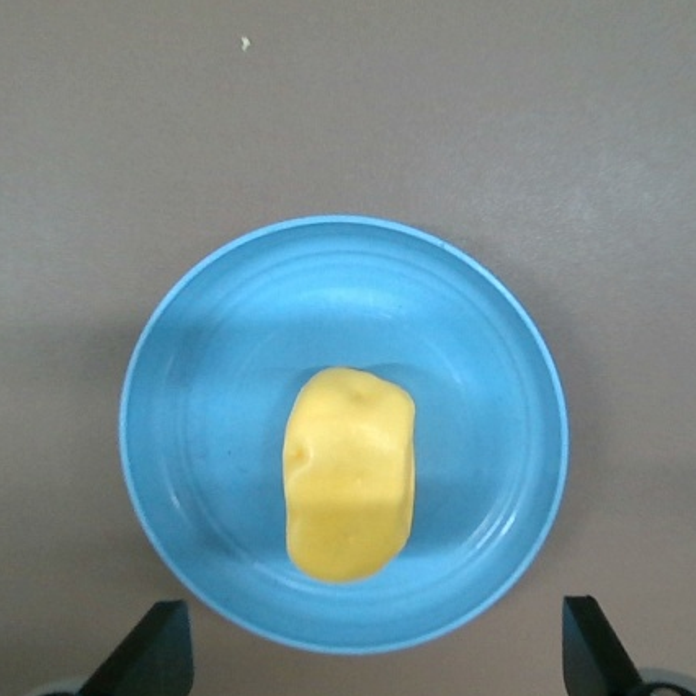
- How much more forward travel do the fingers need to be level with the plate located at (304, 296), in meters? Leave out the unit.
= 0.127
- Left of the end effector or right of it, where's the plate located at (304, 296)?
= left
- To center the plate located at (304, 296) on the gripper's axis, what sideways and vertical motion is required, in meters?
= left 0.038 and up 0.083
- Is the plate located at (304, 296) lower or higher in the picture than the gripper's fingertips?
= higher
